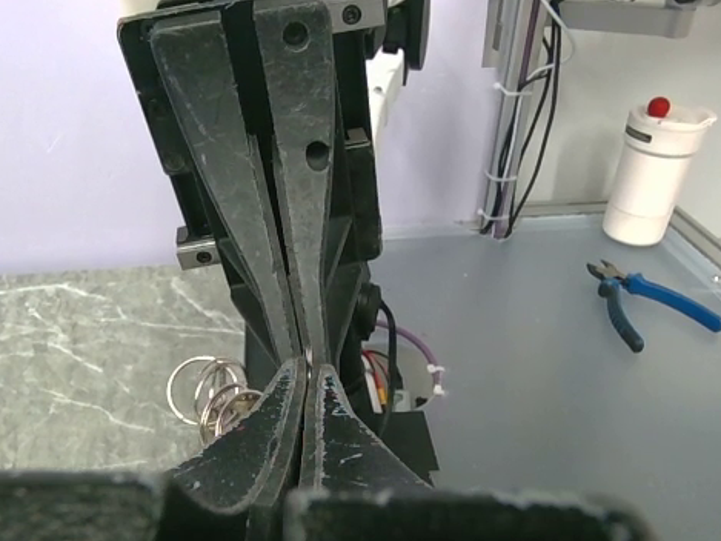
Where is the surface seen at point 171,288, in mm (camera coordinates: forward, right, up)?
(694, -221, -21)

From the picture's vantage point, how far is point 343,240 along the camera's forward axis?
207mm

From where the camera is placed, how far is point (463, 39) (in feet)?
2.355

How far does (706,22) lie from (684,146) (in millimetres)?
217

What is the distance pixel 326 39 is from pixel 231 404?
416 mm

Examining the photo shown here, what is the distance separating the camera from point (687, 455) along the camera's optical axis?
49.8 cm

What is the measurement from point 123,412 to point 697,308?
1.952ft

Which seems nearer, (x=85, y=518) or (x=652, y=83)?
(x=85, y=518)

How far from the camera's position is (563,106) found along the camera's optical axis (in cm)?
82.4

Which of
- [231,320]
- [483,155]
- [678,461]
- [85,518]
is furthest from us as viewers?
[483,155]

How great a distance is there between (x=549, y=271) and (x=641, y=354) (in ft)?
0.521

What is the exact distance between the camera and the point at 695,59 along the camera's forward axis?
83.3cm

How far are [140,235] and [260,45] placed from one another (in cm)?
65.5

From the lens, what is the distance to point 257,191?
0.572ft

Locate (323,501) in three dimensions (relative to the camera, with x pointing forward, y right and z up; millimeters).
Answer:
(33, -2, -13)

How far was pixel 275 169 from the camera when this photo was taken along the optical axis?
0.178 m

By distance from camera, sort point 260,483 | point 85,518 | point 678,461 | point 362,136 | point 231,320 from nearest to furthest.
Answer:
point 85,518
point 260,483
point 362,136
point 678,461
point 231,320

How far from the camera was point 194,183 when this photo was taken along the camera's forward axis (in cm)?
21.1

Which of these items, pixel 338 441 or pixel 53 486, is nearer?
pixel 53 486

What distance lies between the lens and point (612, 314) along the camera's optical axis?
0.647 meters

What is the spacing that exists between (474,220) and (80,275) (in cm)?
51.0

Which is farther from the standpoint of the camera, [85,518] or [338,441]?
[338,441]

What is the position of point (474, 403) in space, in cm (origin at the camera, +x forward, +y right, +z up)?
(54.2, 10.2, -12.0)
